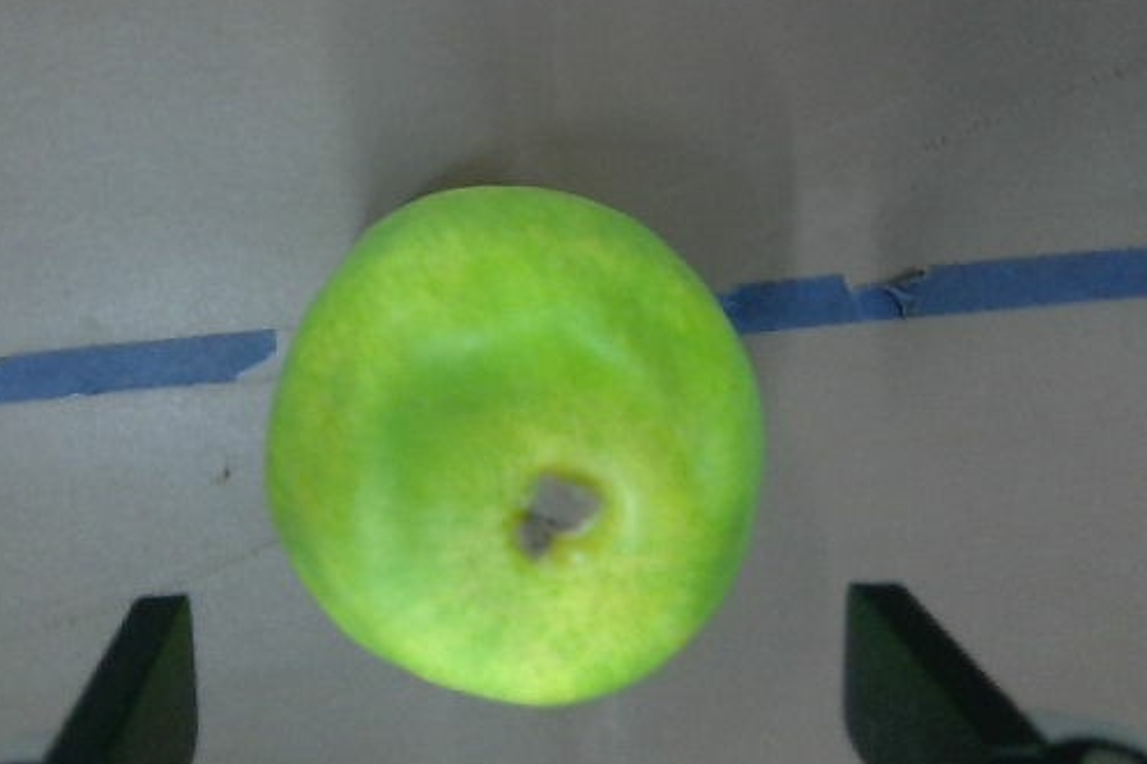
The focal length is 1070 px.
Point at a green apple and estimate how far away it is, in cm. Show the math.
Pixel: (512, 468)
Endpoints: (456, 690), (578, 198)
Span in the image = √((578 - 456)² + (690 - 198)²) = 507 px
True span ≈ 7.5 cm
Depth = focal length × true span / span in the image = 1070 × 7.5 / 507 = 15.8 cm
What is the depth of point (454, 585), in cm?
15.0
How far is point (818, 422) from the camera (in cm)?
20.8
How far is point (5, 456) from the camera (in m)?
0.22
